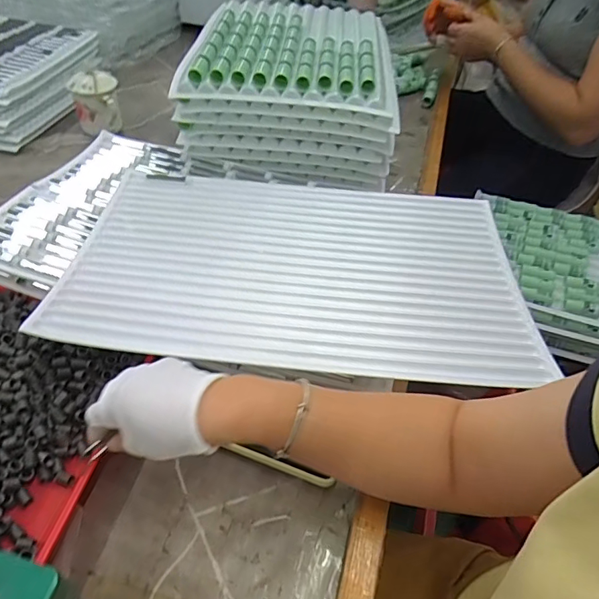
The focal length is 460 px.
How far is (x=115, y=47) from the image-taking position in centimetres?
107.8

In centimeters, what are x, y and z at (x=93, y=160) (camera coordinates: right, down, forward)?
(-29.9, -20.0, 67.8)

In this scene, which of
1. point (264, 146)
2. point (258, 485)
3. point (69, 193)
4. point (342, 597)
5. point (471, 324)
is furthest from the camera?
point (264, 146)

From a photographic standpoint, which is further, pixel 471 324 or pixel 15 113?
pixel 15 113

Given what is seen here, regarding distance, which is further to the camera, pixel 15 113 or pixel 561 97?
pixel 561 97

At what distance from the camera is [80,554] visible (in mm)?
382

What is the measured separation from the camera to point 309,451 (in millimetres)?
356

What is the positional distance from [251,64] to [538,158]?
2.491ft

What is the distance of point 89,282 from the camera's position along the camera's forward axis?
0.480m

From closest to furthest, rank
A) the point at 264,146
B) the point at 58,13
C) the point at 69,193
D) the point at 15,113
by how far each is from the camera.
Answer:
the point at 69,193
the point at 264,146
the point at 15,113
the point at 58,13

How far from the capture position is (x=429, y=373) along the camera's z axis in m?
0.423

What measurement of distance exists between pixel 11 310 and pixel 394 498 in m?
0.437

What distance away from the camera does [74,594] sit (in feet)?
1.181

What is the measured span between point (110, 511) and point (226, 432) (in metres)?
0.173

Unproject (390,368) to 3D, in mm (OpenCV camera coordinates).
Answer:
(83, 64, 425)

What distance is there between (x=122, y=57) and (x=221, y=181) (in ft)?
2.241

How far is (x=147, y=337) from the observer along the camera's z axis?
1.397 feet

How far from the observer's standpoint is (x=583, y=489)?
0.737 feet

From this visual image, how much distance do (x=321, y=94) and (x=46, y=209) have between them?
38.8 centimetres

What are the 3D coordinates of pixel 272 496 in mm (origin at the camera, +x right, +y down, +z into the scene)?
(-26, 189, 430)

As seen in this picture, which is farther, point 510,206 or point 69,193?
point 510,206

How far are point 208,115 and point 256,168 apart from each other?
99mm

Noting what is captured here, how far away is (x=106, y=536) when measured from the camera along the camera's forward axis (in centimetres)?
39.7
